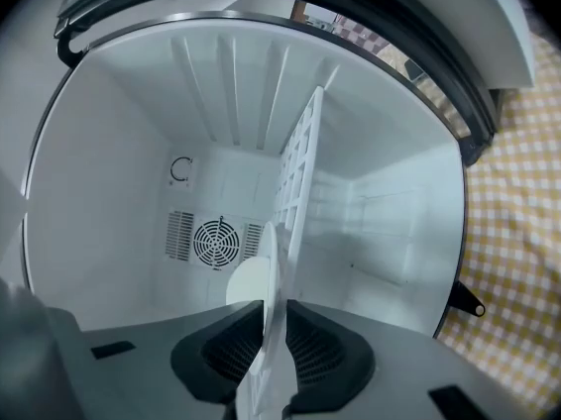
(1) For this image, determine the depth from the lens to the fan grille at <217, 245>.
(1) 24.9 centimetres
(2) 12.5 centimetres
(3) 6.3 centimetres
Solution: 1
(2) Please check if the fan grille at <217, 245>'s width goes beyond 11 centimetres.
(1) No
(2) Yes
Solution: 1
